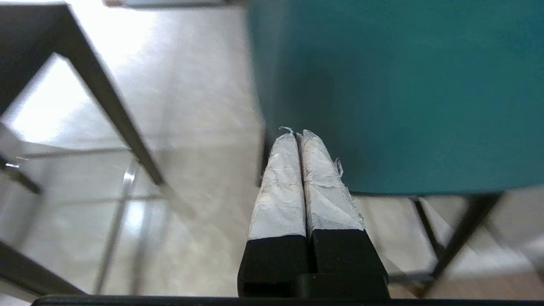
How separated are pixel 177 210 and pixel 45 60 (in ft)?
1.82

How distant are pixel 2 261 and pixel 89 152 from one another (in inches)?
30.30

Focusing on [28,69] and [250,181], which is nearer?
[28,69]

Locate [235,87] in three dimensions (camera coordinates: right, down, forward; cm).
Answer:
(-17.8, -32.2, 127.6)

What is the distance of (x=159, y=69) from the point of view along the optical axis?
1.35 m

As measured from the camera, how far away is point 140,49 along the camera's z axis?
1457mm

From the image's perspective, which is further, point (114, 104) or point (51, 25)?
point (114, 104)

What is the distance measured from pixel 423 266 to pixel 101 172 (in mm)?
1058

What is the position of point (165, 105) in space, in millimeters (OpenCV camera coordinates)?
(-465, -222, 1184)

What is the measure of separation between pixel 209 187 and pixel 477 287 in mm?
824

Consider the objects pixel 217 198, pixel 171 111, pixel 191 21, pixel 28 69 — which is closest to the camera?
pixel 28 69

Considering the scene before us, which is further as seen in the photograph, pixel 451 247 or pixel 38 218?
pixel 38 218

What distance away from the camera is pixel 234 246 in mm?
799

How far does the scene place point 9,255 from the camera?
0.35m

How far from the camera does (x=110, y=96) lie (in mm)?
612

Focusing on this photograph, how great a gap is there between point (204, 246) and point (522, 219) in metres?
0.81

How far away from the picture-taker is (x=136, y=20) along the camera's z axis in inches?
65.02

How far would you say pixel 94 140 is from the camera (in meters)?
1.04

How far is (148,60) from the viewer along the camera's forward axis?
1.39m

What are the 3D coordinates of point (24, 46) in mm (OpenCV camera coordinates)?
(-349, -155, 383)

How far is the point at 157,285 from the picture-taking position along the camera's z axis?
72.4cm

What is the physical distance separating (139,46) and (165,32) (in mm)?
190

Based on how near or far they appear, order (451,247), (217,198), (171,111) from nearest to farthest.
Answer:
(451,247) < (217,198) < (171,111)
